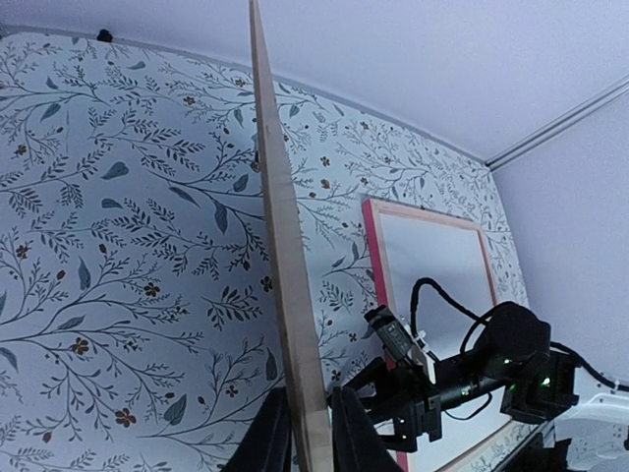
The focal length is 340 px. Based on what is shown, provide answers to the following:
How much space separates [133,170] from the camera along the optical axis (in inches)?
12.81

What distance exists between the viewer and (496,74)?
21.51 inches

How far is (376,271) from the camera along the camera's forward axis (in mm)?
454

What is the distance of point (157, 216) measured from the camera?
0.324 metres

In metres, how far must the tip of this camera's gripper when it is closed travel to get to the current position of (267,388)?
0.258

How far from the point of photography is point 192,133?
15.05 inches

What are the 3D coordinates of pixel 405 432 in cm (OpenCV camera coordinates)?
(9.0, 19.2, 27.4)

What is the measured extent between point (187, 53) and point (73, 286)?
14.43 inches

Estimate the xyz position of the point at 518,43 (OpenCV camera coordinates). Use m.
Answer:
(0.379, -0.344, 0.468)

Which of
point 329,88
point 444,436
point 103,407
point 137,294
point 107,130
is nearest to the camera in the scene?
point 103,407

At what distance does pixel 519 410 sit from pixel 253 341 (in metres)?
0.296

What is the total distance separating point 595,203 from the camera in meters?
0.632

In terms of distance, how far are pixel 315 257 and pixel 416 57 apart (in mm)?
387

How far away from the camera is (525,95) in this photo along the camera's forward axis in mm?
612

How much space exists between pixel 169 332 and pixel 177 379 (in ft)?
0.148

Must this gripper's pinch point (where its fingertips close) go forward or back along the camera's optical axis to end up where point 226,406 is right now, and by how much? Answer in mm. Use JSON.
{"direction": "forward", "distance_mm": 198}

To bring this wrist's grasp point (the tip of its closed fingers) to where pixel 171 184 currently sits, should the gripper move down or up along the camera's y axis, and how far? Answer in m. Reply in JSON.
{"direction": "up", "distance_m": 0.104}

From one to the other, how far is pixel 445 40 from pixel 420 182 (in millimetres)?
267

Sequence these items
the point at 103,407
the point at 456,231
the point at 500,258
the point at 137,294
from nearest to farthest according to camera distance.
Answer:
the point at 103,407, the point at 137,294, the point at 456,231, the point at 500,258

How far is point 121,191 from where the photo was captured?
310 mm

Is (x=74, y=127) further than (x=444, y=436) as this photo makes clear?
No

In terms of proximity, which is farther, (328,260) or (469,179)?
(469,179)

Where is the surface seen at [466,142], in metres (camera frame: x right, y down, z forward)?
(0.398, -0.229, 0.779)

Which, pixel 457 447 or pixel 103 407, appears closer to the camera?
pixel 103 407

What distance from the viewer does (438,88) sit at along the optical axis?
586 mm

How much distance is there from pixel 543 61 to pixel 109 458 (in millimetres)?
898

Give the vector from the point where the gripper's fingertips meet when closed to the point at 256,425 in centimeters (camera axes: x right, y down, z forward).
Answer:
(-1.4, -0.5, -2.2)
